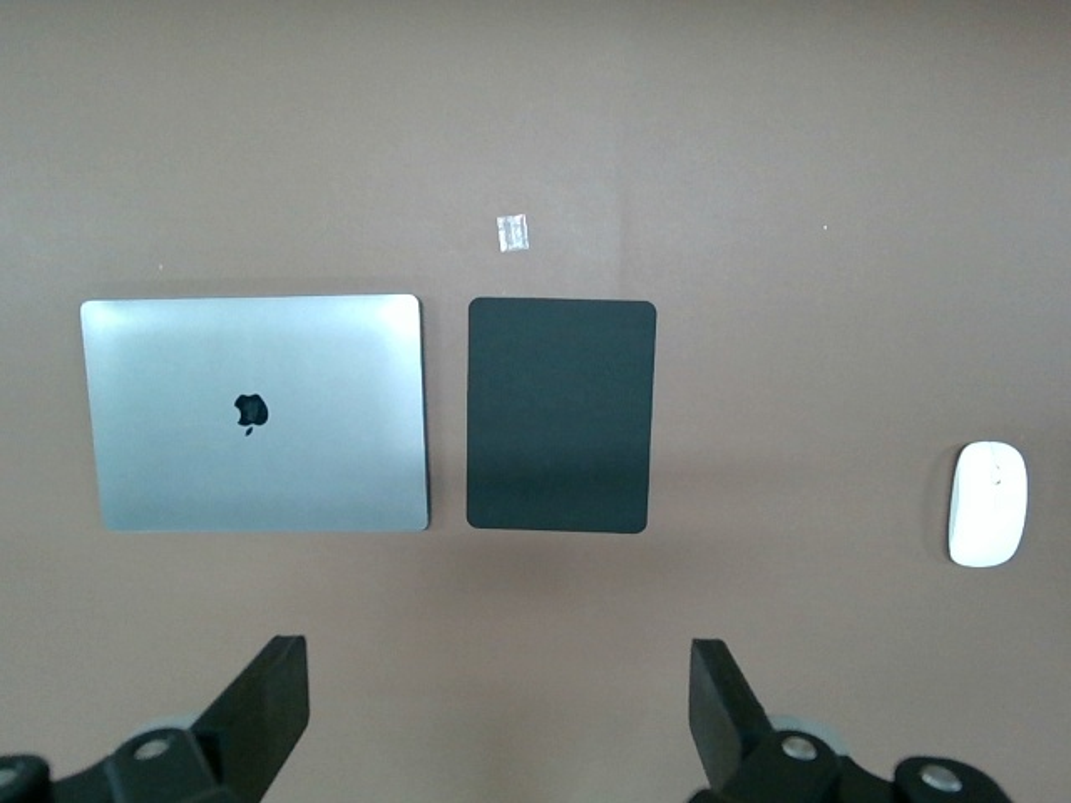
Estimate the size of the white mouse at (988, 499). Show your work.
Actual size ≈ 11.0 cm
Edges: (988, 442), (988, 566)
Size in the image = 566 - 442 = 124 px
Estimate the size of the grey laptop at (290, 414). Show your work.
Actual size ≈ 30.4 cm
Edges: (93, 418), (424, 412)
Size in the image = √((424 - 93)² + (418 - 412)²) = 331 px
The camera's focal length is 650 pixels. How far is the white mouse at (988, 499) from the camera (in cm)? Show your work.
Depth = focal length · actual size / size in the image = 650 · 11.0 / 124 = 57.7 cm
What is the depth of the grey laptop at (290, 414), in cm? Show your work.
Depth = focal length · actual size / size in the image = 650 · 30.4 / 331 = 59.7 cm
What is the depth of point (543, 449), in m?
0.58
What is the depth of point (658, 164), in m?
0.55
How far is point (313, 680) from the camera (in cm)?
61.9
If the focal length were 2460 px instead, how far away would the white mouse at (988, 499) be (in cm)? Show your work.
Depth = focal length · actual size / size in the image = 2460 · 11.0 / 124 = 218.2 cm
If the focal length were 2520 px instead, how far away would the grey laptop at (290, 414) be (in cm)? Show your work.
Depth = focal length · actual size / size in the image = 2520 · 30.4 / 331 = 231.4 cm
